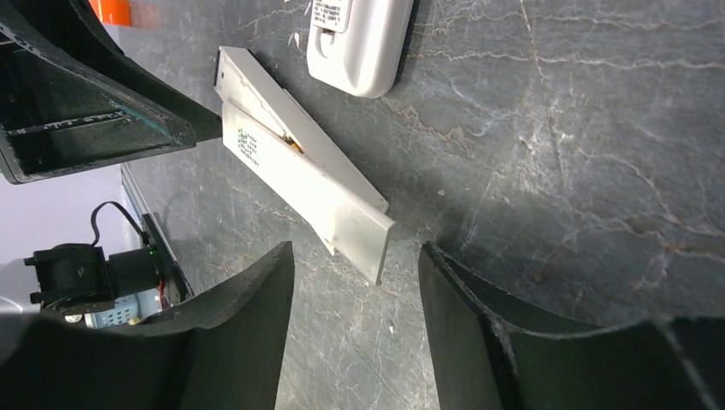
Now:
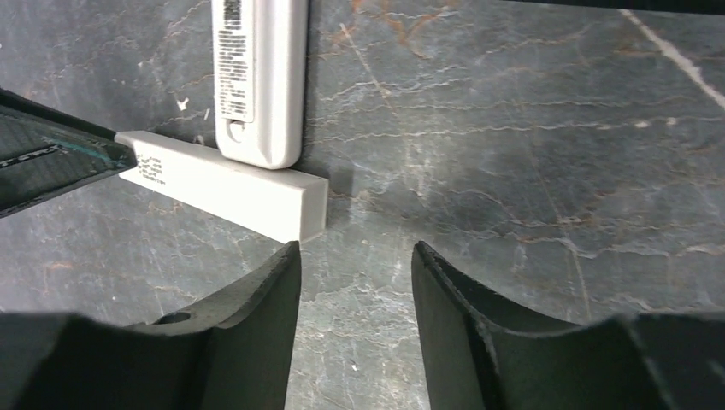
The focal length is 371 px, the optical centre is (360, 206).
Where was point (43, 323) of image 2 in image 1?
on the gripper
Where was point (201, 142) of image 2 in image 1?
[296, 42]
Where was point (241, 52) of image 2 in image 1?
out of view
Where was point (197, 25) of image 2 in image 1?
out of view
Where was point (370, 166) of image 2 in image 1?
[474, 98]
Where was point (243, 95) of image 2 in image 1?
out of view
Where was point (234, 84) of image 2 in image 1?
out of view
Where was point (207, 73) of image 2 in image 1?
out of view
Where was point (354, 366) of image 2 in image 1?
[391, 328]
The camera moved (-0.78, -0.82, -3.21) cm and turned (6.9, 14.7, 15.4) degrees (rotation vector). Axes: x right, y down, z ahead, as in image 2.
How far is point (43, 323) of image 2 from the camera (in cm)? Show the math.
Same point in image 1: it moves with the camera, so can't triangulate
Depth by eye: about 3.4 cm
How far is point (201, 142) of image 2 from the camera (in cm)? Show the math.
Same point in image 1: (296, 42)
Lens distortion: small
Corrected for the turn = (296, 42) rotated by (-6.9, -14.7, -15.4) degrees = (158, 117)
Shift in x = 158 - 201 = -43 px
Pixels from centre = 158 - 360 = -202 px
Depth = (focal length * move right - pixels from centre * move ahead) / shift = (371 * (-0.78) - (-202) * (-3.21)) / (-43) = (-289.38 - 648.42) / (-43) = -937.8 / (-43) = 21.8 cm
